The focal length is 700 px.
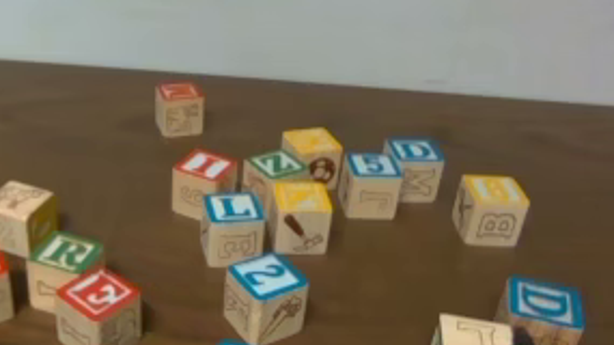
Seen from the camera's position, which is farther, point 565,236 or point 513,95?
point 513,95

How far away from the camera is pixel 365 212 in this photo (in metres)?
0.449

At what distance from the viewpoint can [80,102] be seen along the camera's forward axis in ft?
1.796

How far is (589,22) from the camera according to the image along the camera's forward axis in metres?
0.609

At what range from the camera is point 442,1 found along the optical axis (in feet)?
1.960

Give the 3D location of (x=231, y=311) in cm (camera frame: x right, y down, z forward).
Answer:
(-3.8, 6.9, 34.7)

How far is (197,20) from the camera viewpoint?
59.8 cm

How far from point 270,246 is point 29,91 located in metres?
0.279

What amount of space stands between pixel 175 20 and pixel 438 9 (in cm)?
21.5

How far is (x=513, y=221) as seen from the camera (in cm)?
43.4

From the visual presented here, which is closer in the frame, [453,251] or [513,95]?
[453,251]

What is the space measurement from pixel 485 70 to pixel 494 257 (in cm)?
23.8

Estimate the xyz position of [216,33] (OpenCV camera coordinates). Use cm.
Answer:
(-7.9, -12.0, 60.4)

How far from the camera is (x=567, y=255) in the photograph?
1.464ft

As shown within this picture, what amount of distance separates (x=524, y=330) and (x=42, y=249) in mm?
230

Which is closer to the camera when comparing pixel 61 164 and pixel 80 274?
pixel 80 274

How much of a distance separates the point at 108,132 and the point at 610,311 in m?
0.336

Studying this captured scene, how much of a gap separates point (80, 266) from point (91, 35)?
1.088 feet

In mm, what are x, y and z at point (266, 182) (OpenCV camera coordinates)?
(-26, 6, 418)

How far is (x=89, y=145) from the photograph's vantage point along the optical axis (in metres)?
0.490

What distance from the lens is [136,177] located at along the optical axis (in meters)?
0.460

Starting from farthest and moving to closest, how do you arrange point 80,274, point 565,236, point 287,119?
point 287,119 → point 565,236 → point 80,274

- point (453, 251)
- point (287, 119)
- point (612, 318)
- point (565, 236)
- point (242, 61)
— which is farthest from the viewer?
point (242, 61)
